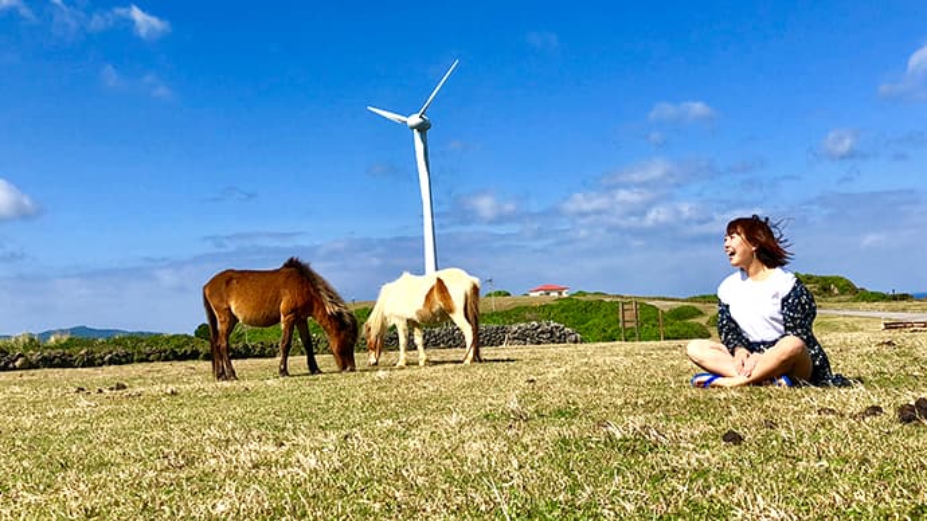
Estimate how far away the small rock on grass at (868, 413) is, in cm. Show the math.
Opposite edges: (854, 415), (883, 409)
Real span ≈ 21.1 cm
Span in the image = √((883 - 854)² + (415 - 409)²) = 30 px
Focal length ≈ 780 px
Distance = focal length × real span / span in the image = 780 × 21.1 / 30 = 548.6 cm
